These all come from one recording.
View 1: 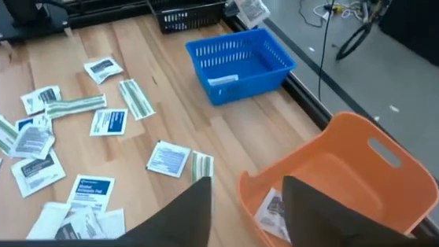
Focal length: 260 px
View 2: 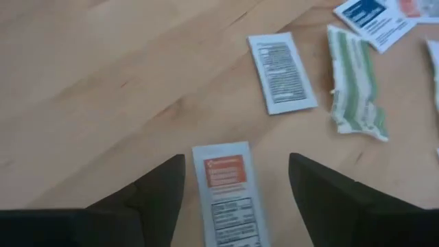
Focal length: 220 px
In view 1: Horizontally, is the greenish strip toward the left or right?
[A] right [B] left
B

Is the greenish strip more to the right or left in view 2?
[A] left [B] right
B

